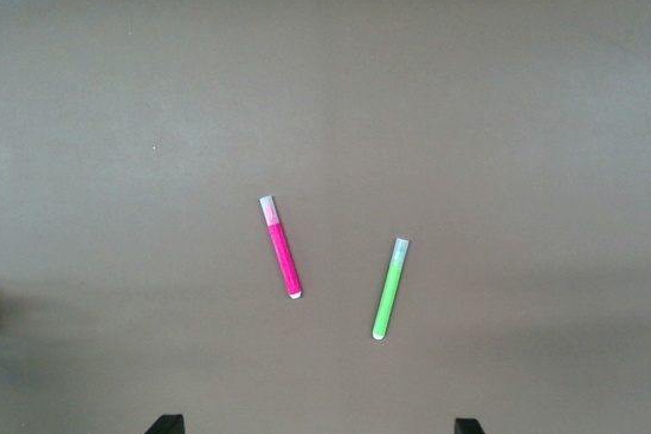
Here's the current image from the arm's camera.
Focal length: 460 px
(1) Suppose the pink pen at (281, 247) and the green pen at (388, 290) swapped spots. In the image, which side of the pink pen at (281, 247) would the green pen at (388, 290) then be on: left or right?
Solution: Left.
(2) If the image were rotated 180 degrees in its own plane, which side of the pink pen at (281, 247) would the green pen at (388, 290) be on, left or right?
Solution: Left.
